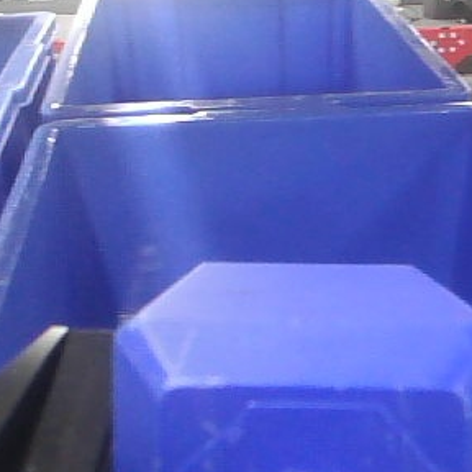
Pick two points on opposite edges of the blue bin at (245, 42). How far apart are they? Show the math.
Real size: about 34.4 cm
Endpoints: (63, 50), (417, 35)
Apparent size = sqrt((417 - 63)^2 + (50 - 35)^2) = 354 px
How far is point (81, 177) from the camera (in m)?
0.611
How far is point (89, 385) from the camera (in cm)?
10.1
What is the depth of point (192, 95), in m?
1.090
